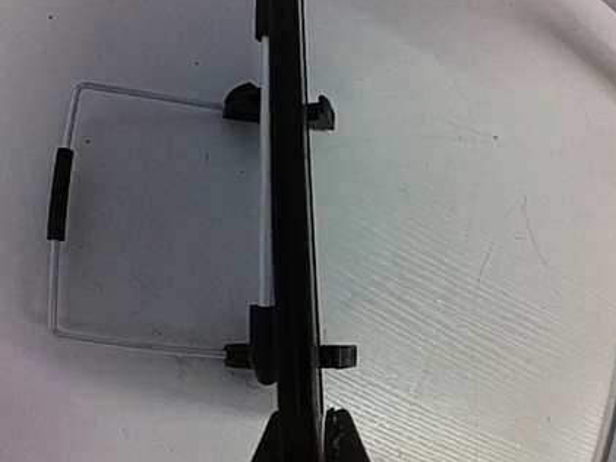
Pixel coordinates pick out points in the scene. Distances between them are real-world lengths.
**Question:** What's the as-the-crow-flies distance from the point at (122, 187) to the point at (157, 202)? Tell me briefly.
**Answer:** Around 0.023 meters, point to point.

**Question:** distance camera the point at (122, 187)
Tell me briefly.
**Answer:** Its depth is about 0.284 meters.

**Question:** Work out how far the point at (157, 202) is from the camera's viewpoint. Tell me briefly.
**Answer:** Approximately 0.288 meters.

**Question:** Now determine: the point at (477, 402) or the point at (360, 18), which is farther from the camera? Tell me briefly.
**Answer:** The point at (360, 18) sits farther back.

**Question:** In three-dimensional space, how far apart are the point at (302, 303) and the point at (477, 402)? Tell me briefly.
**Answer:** Roughly 0.284 meters.

